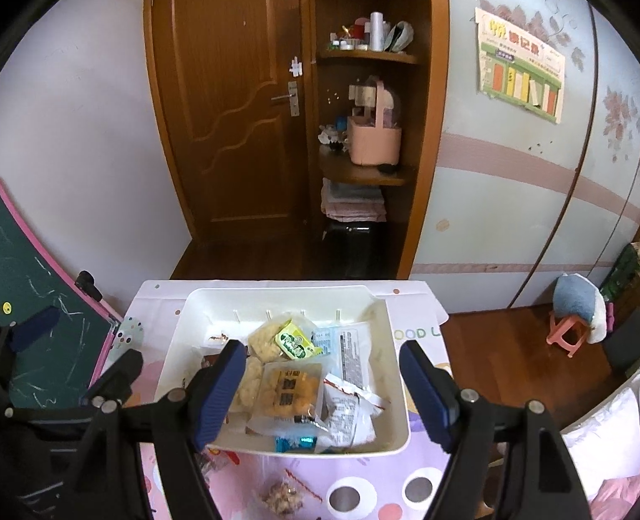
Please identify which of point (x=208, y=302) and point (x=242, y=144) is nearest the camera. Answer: point (x=208, y=302)
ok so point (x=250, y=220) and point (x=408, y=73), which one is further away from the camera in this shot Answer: point (x=250, y=220)
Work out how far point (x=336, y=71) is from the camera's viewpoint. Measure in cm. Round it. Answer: 98
